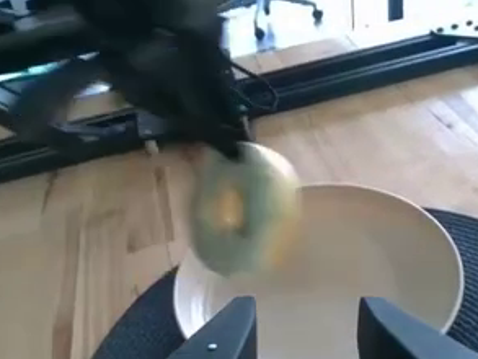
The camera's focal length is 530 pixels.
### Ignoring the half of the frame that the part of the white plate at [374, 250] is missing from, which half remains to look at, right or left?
right

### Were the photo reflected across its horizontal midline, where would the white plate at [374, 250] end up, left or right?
right

